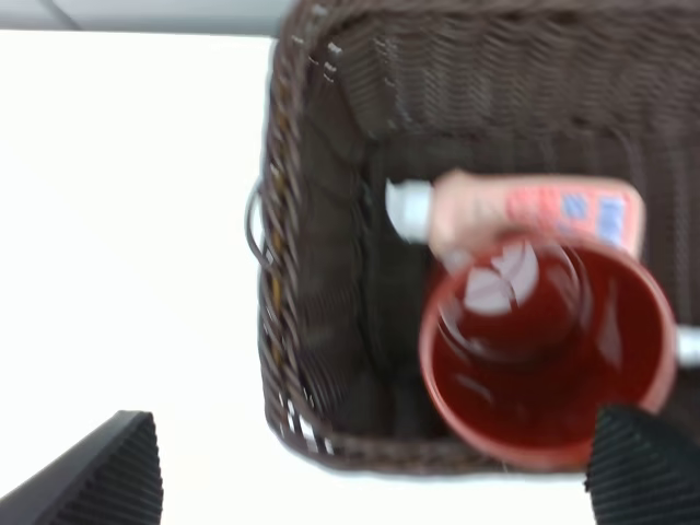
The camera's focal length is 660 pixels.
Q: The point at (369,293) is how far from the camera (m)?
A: 0.333 m, roughly.
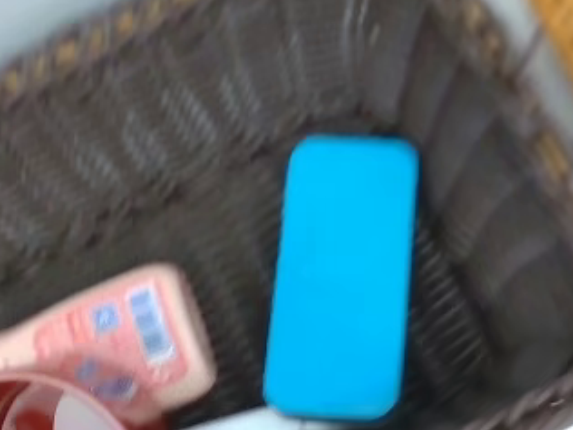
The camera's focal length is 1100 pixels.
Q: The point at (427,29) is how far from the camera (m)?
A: 0.394 m, roughly.
